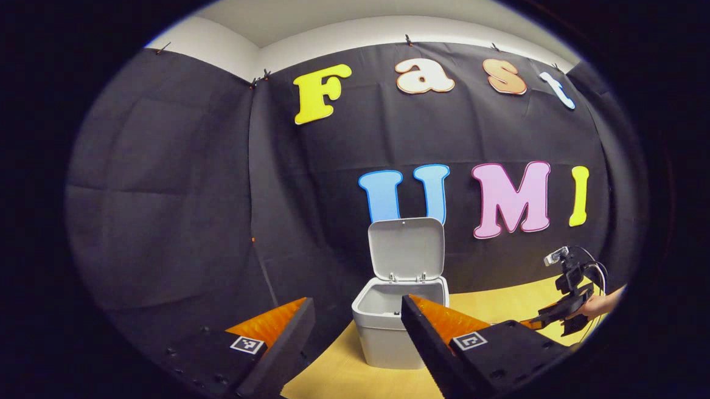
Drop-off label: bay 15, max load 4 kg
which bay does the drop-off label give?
Bay 15
Given the spot at (232, 264) and the garbage bin at (393, 336), return the one farther from the camera.
the spot at (232, 264)
Give me the direct distance from the spot at (501, 295) to the garbage bin at (393, 336). [m] Round it.
0.66 m
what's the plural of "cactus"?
The plural is "cacti", though "cactuses" is also accepted.
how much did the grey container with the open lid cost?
I can't tell its price from a photo.
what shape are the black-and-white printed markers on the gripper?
Square
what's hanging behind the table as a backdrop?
Dark fabric hangs across the walls, with big colourful letters on it.
